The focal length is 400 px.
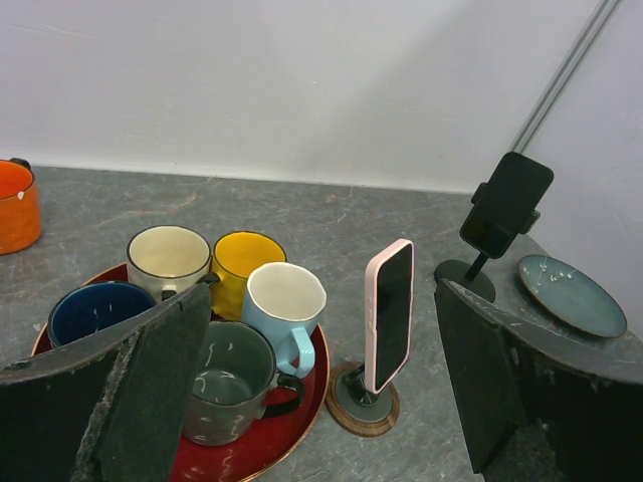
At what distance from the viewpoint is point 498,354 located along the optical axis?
0.10m

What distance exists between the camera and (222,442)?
0.37 metres

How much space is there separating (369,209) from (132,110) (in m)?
0.47

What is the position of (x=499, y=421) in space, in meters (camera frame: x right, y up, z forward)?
(0.042, -0.044, 0.096)

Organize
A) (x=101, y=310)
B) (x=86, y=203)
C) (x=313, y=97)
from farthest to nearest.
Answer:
(x=313, y=97) > (x=86, y=203) > (x=101, y=310)

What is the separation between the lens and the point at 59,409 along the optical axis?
0.07 metres

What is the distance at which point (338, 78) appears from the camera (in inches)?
29.03

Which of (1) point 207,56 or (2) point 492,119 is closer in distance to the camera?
(1) point 207,56

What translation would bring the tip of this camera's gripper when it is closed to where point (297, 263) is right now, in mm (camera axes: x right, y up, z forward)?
(-44, -14, 471)

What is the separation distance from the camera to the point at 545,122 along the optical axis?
3.142 ft

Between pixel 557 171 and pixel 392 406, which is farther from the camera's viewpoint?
pixel 557 171

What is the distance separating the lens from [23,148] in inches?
24.68

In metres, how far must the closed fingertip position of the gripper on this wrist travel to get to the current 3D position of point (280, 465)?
0.31

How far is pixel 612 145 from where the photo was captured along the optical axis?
825 millimetres

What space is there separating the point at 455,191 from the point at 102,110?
816 millimetres

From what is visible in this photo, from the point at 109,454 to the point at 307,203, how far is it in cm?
69.6

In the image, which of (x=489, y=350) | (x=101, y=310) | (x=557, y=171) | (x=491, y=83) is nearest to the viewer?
(x=489, y=350)

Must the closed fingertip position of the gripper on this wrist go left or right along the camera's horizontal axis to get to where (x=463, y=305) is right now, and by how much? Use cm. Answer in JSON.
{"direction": "right", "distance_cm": 4.3}

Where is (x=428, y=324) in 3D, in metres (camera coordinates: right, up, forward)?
(0.154, -0.125, 0.599)

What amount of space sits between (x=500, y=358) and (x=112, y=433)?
89 millimetres

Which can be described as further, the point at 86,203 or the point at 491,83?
the point at 491,83

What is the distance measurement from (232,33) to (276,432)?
1.920 ft

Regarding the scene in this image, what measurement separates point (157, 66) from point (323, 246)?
0.39 meters

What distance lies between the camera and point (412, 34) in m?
0.73

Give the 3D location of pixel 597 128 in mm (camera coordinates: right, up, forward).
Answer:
(590, 251, 851)

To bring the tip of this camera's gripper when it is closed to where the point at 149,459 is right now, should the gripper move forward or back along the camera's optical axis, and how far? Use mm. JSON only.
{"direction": "back", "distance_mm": 51}

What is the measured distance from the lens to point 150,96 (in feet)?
2.11
